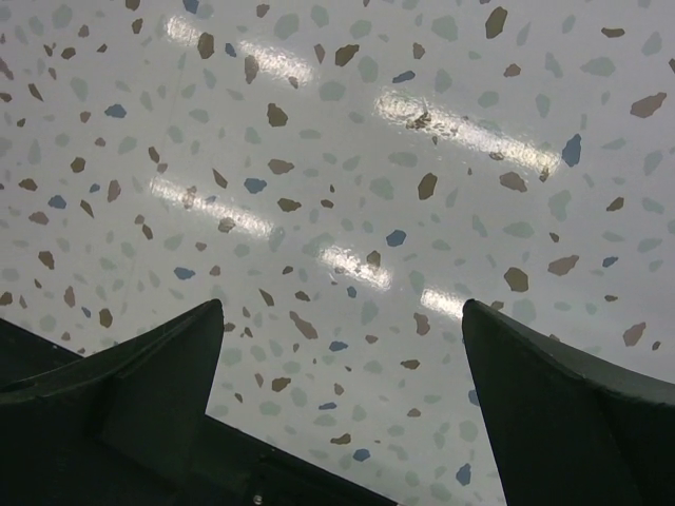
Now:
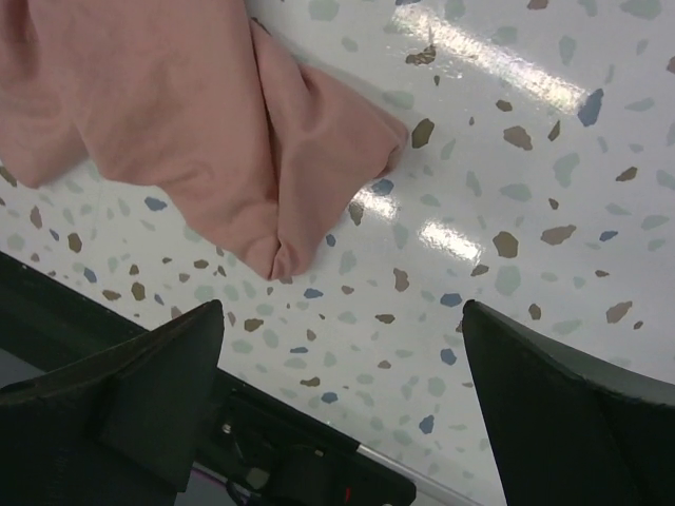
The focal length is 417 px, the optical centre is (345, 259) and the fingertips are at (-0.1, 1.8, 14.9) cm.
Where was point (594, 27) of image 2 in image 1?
[562, 86]
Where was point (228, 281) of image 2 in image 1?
[254, 342]
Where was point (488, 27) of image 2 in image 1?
[474, 94]
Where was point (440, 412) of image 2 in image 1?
[475, 459]
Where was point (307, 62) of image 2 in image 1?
[321, 135]
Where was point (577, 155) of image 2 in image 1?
[568, 192]
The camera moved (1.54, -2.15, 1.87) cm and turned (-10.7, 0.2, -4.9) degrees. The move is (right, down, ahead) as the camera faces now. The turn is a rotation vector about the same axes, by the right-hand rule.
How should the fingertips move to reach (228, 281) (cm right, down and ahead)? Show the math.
Same point in image 1: (254, 342)
Lens distortion: small
Without the rotation = (254, 342) rotated by (10.7, -0.2, 4.9) degrees = (251, 255)
Disparity in y = 255 - 281 = -26 px
Pixels from centre = 255 - 259 = -4 px
Depth = (focal length × move down - pixels from centre × move ahead) / disparity = (417 × (-2.15) - (-4) × 1.87) / (-26) = (-896.55 - (-7.48)) / (-26) = -889.07 / (-26) = 34.2 cm
Right of the camera = (x - centre x) × depth / focal length = (228 - 345) × 34.2 / 417 = -9.6 cm
Down from the camera = (y - centre y) × depth / focal length = (281 - 259) × 34.2 / 417 = 1.8 cm
Offset = (right, down, depth) - fingertips = (-9.6, 1.8, 34.2) - (-0.1, 1.8, 14.9) = (-9.5, 0.0, 19.3) cm
Between the fingers? no
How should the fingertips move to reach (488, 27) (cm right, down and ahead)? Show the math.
Same point in image 1: (474, 94)
Lens distortion: small, but the shift is too small to rely on once the turn is undone
Estimated depth ≈ 24.8 cm
Right of the camera ≈ 8.6 cm
Down from the camera ≈ -14.0 cm
Offset = (right, down, depth) - fingertips = (8.6, -14.0, 24.8) - (-0.1, 1.8, 14.9) = (8.7, -15.8, 9.9) cm
Between the fingers? no
